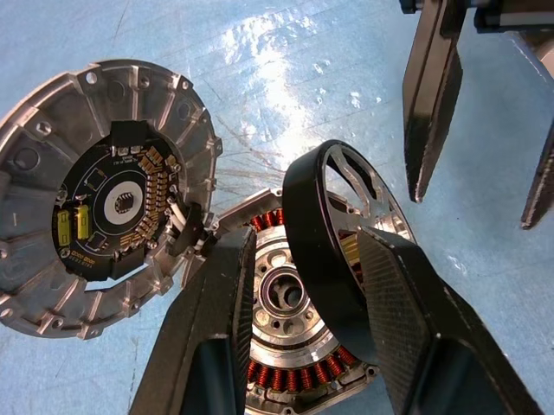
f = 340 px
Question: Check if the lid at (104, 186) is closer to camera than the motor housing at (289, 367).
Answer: yep

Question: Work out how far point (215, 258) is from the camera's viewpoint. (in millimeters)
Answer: 88 millimeters.

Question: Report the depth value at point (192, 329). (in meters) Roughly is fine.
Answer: The camera is 0.06 meters from point (192, 329).

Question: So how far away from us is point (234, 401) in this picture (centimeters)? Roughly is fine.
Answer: Around 7 centimeters.

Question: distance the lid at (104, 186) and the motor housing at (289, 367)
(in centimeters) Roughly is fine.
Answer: Somewhere around 10 centimeters.

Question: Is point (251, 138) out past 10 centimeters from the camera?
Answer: yep

